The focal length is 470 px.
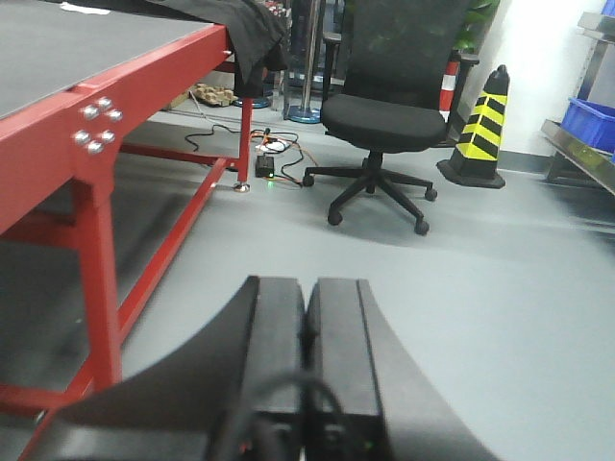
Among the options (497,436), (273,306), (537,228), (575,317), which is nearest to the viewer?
(273,306)

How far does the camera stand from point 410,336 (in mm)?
1430

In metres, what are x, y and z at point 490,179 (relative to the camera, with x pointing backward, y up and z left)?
(-2.596, 0.140, -1.051)

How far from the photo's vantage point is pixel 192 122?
296.4cm

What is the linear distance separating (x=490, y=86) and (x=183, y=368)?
104.80 inches

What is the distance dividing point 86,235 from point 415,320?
42.94 inches

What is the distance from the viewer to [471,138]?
100.21 inches

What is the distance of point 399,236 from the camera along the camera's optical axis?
6.475 ft

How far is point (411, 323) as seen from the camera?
1.48 meters

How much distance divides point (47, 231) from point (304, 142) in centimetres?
224.5

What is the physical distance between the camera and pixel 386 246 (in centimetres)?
188.6

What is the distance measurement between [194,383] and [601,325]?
73.78 inches

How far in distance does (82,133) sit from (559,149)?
2398mm

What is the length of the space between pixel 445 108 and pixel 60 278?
2.47 metres

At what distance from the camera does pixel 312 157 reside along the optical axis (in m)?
2.64

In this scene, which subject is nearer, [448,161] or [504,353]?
[504,353]

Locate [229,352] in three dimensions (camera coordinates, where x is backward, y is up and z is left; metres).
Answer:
(-0.088, -0.027, 0.012)

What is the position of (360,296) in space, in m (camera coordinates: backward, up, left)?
(-0.111, -0.021, -0.015)

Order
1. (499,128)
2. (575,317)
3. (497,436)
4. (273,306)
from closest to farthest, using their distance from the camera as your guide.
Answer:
1. (273,306)
2. (497,436)
3. (575,317)
4. (499,128)

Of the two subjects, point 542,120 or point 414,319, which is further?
point 542,120

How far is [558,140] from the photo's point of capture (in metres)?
2.43

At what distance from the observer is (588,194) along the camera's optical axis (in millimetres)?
2644

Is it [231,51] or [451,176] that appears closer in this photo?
[231,51]
